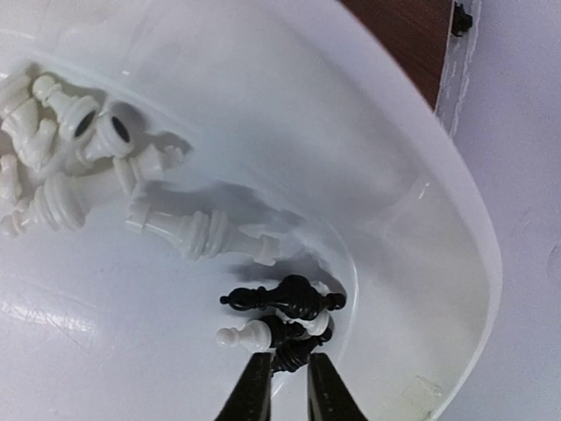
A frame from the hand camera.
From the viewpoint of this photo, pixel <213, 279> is 0.118 m away.
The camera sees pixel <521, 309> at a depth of 0.140 m.
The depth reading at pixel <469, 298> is 0.083 m.
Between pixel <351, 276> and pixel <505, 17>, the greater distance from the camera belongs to pixel <505, 17>.
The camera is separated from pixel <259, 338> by 0.123 m.
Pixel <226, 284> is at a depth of 0.121 m.
